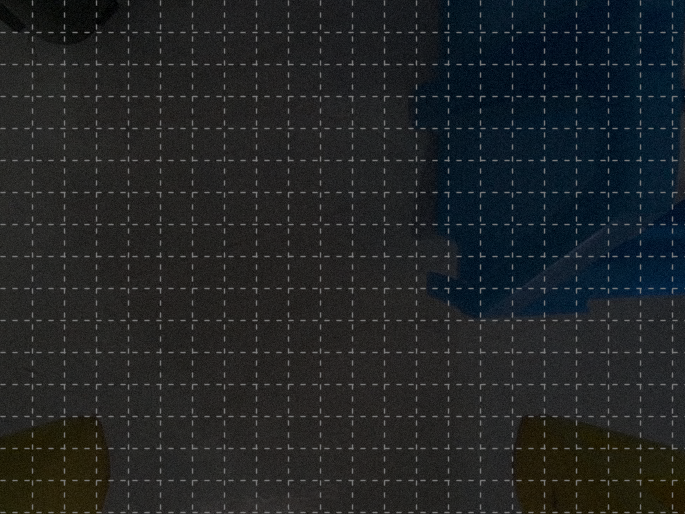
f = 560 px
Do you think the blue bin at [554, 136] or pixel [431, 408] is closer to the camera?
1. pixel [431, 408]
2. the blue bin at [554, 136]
2.
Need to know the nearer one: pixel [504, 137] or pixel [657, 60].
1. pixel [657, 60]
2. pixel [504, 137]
1.
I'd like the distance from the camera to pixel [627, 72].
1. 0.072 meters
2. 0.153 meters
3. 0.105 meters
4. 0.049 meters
3.
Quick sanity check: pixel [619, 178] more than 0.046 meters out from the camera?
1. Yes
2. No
1.
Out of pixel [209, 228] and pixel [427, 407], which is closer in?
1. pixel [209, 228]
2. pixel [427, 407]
1.
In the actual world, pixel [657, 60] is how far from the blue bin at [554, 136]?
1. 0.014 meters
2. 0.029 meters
2.
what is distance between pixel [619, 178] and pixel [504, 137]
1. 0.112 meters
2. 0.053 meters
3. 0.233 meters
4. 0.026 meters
2.
